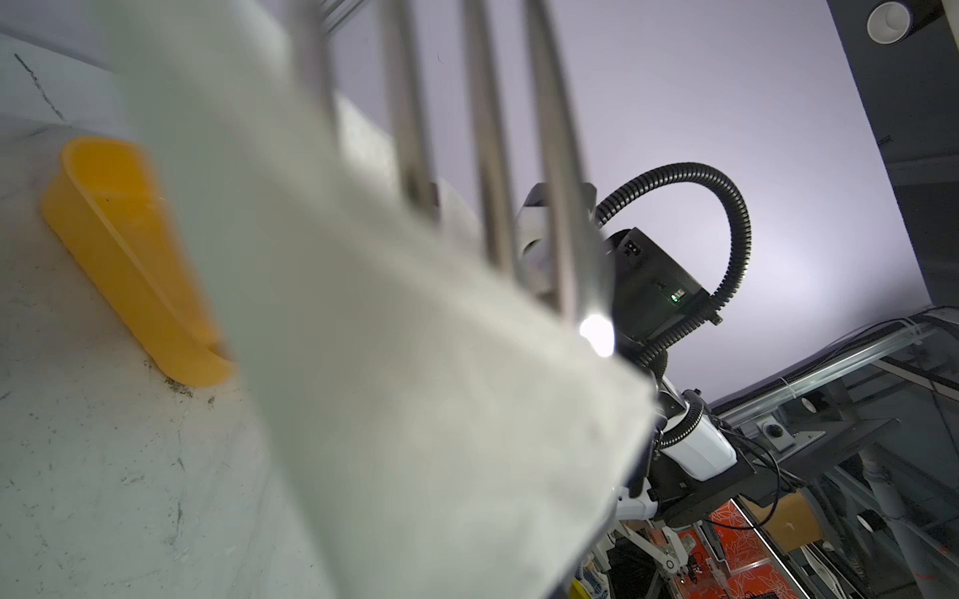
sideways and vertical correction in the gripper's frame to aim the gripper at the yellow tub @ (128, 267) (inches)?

11.3 in left / 0.8 in down.

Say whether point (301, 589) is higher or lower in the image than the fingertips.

Lower.

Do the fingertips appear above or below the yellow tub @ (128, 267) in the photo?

Below.

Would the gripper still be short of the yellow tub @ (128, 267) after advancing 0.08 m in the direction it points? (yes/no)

Yes.

